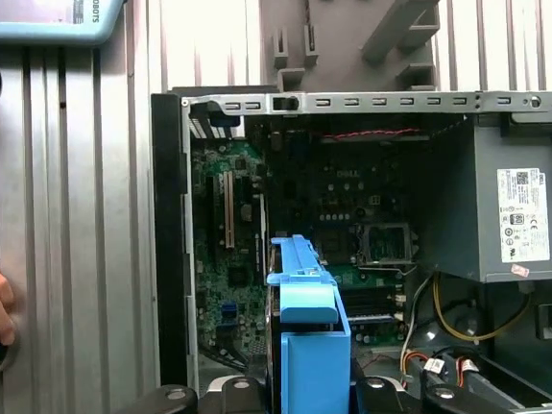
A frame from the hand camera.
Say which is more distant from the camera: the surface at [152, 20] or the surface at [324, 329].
surface at [152, 20]

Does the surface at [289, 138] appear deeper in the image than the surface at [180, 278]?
Yes

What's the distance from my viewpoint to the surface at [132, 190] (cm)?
45.0

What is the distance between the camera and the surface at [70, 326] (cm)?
44.0

